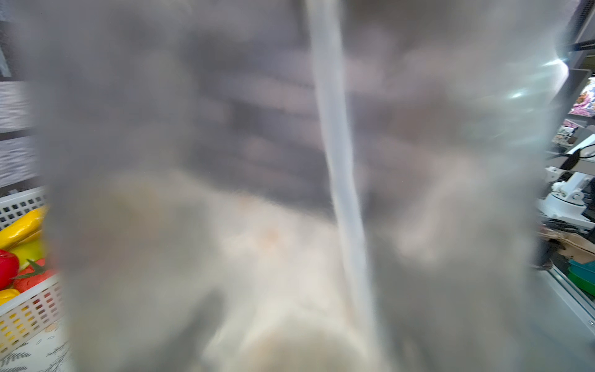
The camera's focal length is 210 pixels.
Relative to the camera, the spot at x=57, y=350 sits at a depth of 30.7 cm.
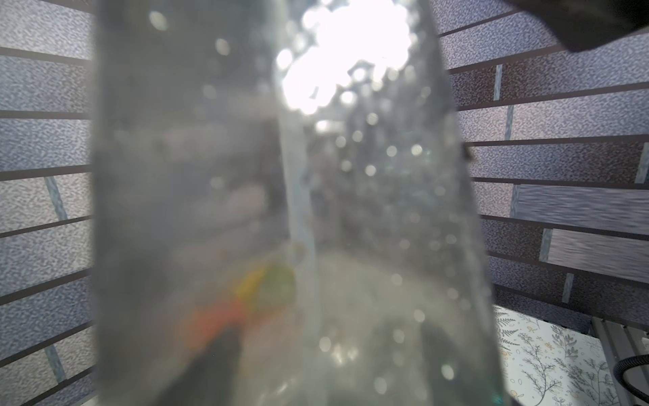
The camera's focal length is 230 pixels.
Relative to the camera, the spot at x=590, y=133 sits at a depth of 45.2 cm.
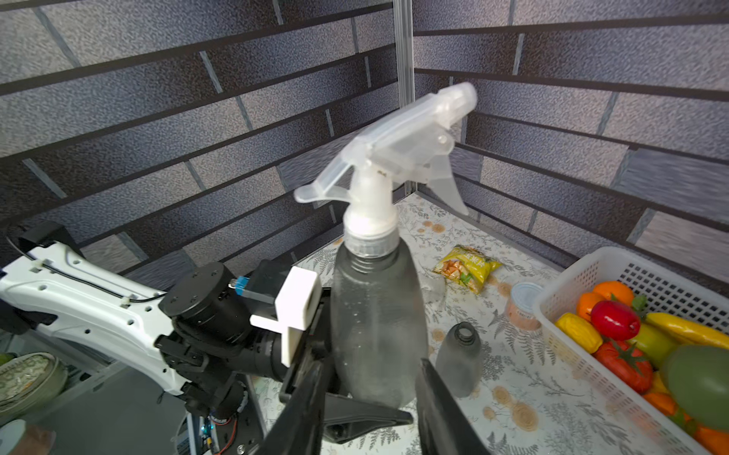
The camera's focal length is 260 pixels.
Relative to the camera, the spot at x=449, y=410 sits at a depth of 7.0 cm.
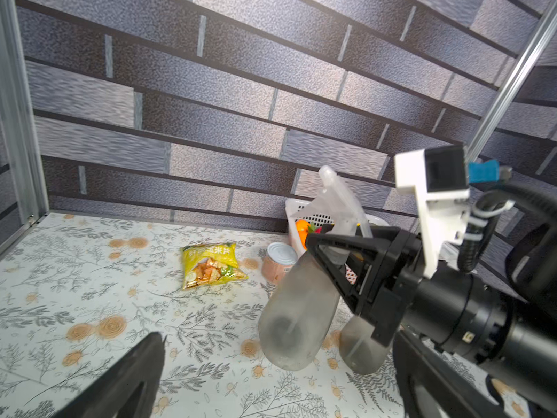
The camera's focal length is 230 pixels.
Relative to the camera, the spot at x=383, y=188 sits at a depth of 81.7 cm.
